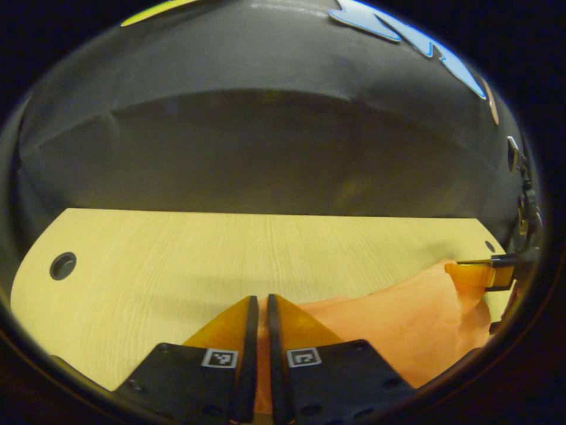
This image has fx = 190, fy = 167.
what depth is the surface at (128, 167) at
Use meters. 0.183 m
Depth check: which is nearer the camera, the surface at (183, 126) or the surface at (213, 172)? The surface at (183, 126)
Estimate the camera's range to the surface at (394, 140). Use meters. 0.209 m
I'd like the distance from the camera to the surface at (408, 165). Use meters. 0.236 m
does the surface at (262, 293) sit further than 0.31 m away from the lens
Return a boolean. False
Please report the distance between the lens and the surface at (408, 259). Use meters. 0.217 m
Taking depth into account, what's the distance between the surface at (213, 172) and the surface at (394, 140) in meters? 0.246 m
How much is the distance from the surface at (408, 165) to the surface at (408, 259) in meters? 0.156 m
